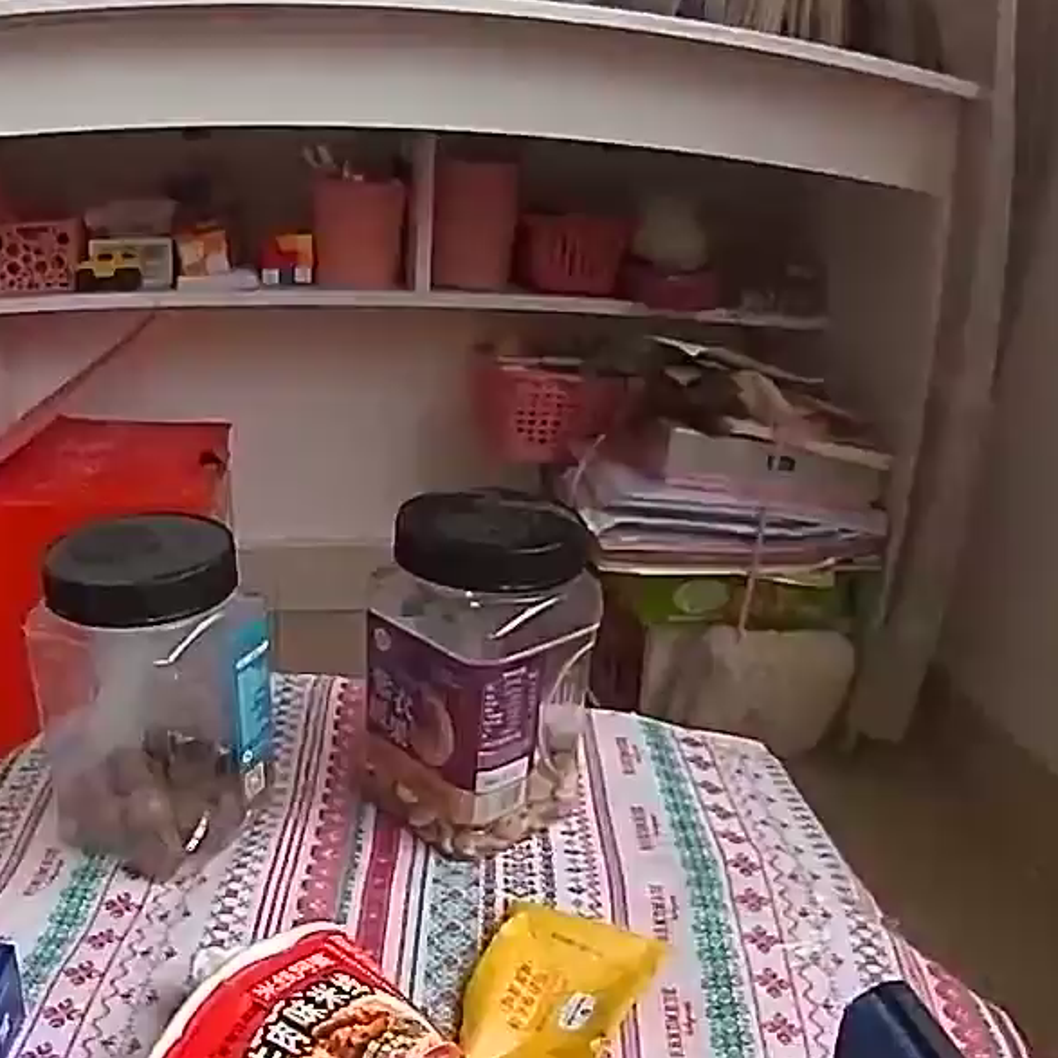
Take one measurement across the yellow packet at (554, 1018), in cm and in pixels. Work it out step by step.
Physical size ≈ 6.4 cm
Edge pixels: (465, 990), (607, 1036)
Size in the image = sqrt((607 - 465)^2 + (1036 - 990)^2) = 149 px
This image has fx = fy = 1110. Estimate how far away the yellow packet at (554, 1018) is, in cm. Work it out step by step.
Depth = focal length * physical size / size in the image = 1110 * 6.4 / 149 = 47.7 cm
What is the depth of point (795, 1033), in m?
0.449
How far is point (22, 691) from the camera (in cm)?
109.5
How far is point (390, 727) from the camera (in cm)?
57.9
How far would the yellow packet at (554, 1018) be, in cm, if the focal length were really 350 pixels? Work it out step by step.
Depth = focal length * physical size / size in the image = 350 * 6.4 / 149 = 15.0 cm
